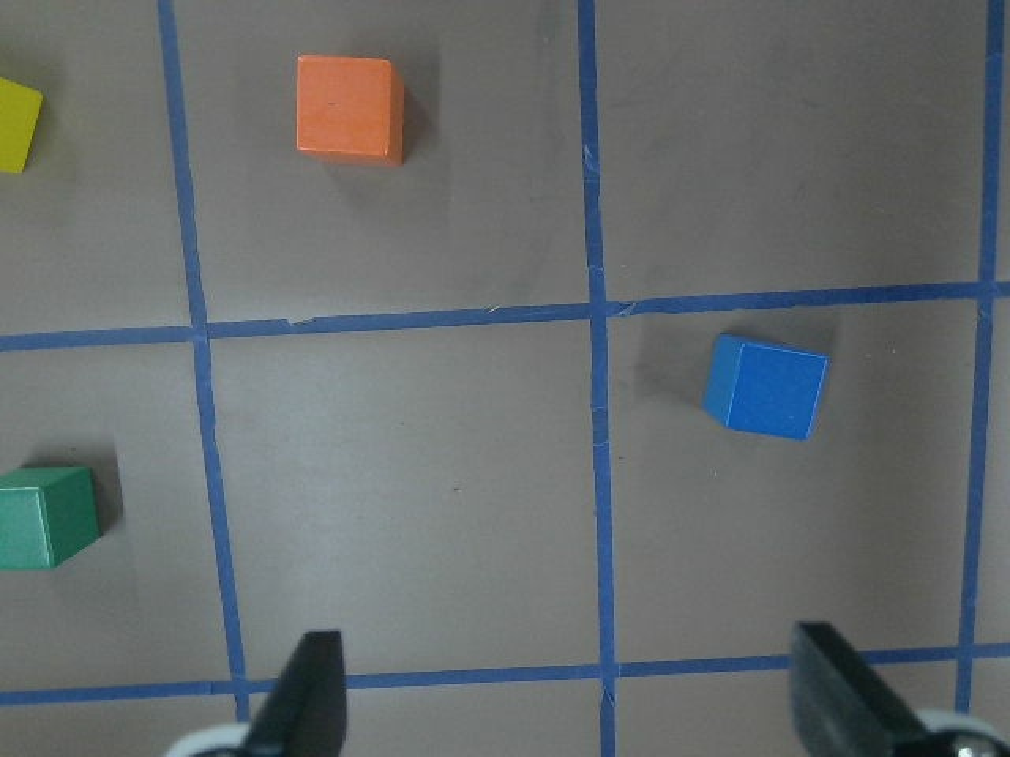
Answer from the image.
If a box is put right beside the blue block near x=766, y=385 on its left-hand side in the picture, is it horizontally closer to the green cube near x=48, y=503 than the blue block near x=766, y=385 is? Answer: yes
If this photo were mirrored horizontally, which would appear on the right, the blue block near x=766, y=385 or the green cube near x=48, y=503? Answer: the green cube
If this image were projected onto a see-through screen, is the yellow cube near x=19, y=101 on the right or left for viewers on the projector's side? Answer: left
